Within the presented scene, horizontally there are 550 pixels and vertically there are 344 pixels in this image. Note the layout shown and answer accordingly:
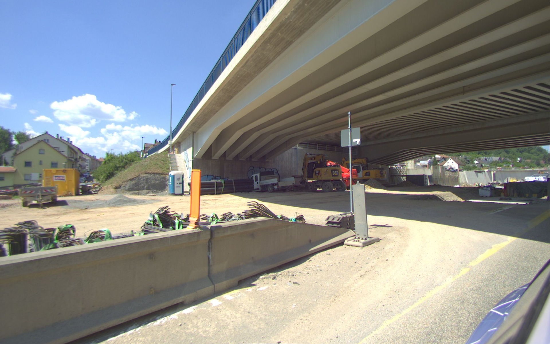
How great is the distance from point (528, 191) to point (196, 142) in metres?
32.9

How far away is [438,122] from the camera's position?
30861 mm

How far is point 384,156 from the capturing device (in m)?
49.5

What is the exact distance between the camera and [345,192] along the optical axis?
26402 millimetres

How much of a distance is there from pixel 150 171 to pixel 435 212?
96.8ft

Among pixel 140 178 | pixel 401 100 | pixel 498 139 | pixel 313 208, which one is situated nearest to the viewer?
pixel 313 208

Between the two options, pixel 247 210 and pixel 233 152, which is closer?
pixel 247 210

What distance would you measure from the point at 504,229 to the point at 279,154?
28.9 meters

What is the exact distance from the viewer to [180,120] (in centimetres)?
3435

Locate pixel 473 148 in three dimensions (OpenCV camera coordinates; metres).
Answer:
(30.26, -2.87, 42.56)

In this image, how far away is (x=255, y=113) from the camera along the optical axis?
2161 centimetres

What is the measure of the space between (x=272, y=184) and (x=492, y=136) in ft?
86.0

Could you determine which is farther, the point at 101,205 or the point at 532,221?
the point at 101,205

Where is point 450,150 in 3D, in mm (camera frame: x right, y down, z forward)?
(28850, -2845, 45696)

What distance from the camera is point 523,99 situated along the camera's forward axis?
22.8 metres

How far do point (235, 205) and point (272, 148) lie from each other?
66.4ft

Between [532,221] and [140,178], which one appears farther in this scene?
[140,178]

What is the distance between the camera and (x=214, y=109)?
74.2ft

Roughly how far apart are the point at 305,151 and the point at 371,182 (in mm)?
11488

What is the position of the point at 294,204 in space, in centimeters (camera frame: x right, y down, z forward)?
(140, 203, 1682)

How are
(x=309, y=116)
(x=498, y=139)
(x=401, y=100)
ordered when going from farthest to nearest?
(x=498, y=139) > (x=309, y=116) > (x=401, y=100)

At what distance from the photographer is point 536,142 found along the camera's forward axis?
35.8 m

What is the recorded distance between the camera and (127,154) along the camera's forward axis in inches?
2748
